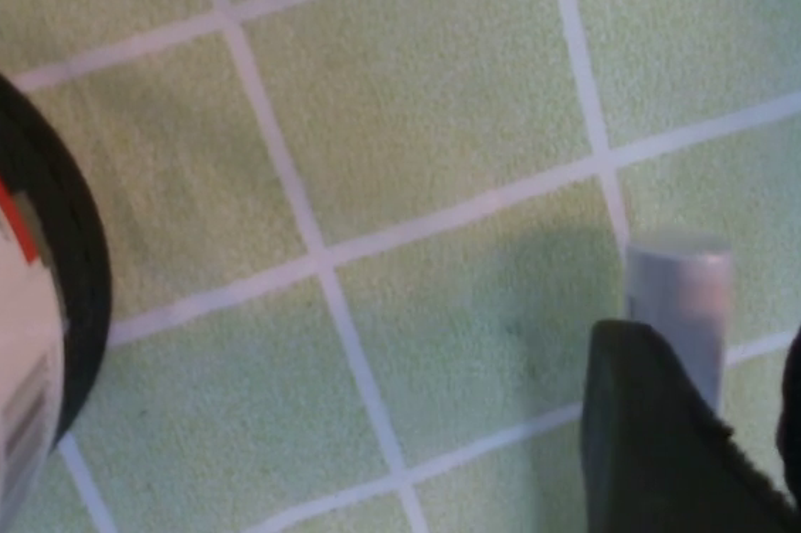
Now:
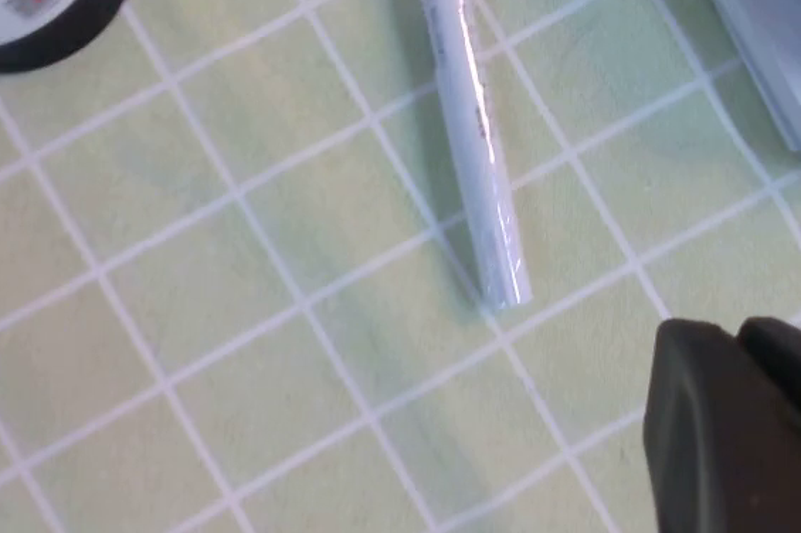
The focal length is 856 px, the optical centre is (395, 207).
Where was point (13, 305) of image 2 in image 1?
out of view
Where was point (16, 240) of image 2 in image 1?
out of view
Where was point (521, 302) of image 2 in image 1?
out of view
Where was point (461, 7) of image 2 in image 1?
out of view
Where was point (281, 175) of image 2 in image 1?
out of view
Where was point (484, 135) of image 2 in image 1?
out of view
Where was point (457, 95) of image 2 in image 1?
out of view
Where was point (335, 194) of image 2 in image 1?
out of view
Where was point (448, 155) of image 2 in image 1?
out of view
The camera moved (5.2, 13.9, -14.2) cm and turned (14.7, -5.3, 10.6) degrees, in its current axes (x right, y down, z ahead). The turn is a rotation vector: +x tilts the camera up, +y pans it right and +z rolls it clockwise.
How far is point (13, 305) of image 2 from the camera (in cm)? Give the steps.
Same point in image 1: out of view, so can't triangulate
Depth ≈ 25.8 cm
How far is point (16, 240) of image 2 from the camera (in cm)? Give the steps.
Same point in image 1: out of view, so can't triangulate
Depth ≈ 25.9 cm
